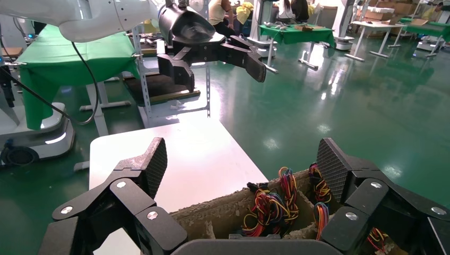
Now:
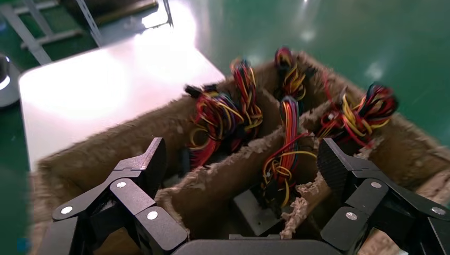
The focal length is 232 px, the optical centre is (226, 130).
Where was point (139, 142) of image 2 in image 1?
[210, 218]
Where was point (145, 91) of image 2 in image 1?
[191, 169]
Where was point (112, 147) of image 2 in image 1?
[192, 219]
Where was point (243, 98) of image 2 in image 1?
[286, 196]
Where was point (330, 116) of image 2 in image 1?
hidden
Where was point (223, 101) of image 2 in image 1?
[275, 198]
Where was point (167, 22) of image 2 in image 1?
[206, 108]
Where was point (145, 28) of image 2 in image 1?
[187, 110]
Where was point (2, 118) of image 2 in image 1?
[46, 167]
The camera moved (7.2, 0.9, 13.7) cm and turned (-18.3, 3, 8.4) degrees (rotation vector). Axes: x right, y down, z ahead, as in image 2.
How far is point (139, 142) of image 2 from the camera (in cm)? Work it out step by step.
Same point in image 1: (210, 218)
Lens distortion: small
With the camera's turn undone = (210, 218) rotated by (18.3, -3, -8.4) degrees = (206, 143)
Disparity in x = 206 − 139 = 67 px
Pixels from centre = 206 − 226 = -20 px
Depth = (focal length × move right − pixels from centre × move ahead) / disparity = (232 × 7.2 − (-20) × 13.7) / 67 = (1670.4 − (-274)) / 67 = 1944.4 / 67 = 29.0 cm
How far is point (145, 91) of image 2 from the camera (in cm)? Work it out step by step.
Same point in image 1: (191, 169)
Lens distortion: small
With the camera's turn undone = (191, 169) rotated by (18.3, -3, -8.4) degrees = (179, 100)
Disparity in x = 179 − 145 = 34 px
Pixels from centre = 179 − 226 = -47 px
Depth = (focal length × move right − pixels from centre × move ahead) / disparity = (232 × 7.2 − (-47) × 13.7) / 34 = (1670.4 − (-643.9)) / 34 = 2314.3 / 34 = 68.1 cm
